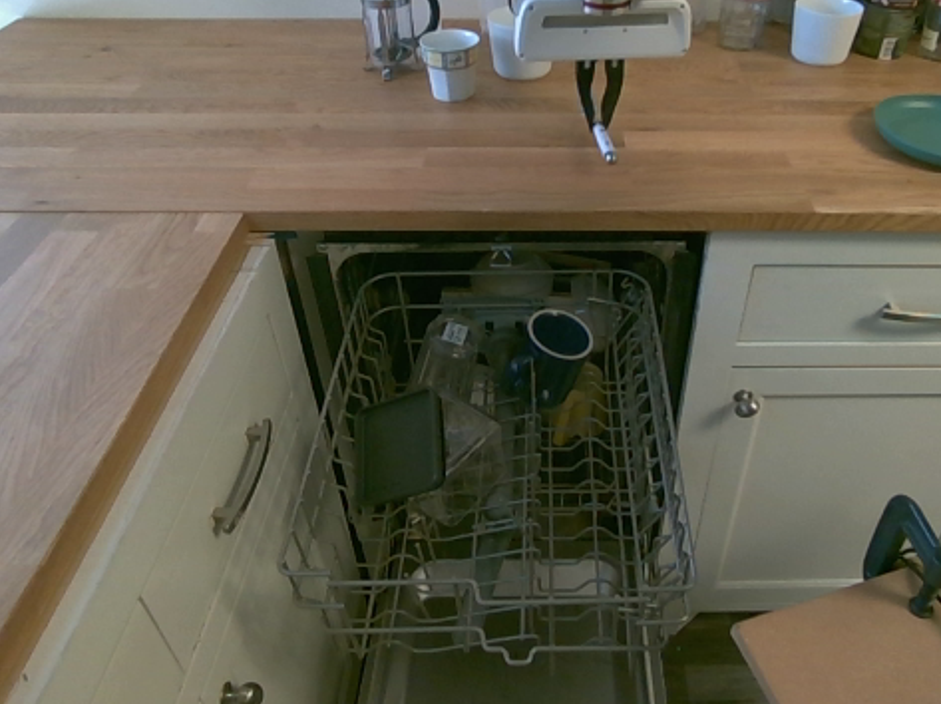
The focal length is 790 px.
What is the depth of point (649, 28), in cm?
88.6
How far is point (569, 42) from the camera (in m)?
0.890
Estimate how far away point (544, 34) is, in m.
0.881
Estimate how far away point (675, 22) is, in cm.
88.2
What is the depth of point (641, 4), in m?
0.856
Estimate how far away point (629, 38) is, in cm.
89.2
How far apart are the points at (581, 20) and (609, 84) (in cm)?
8.8
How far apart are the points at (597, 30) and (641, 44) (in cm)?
5.4
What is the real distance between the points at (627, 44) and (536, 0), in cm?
11.7
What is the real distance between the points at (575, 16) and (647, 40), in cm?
8.7
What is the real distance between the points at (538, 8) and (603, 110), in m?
0.153
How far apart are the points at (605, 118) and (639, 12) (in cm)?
13.5
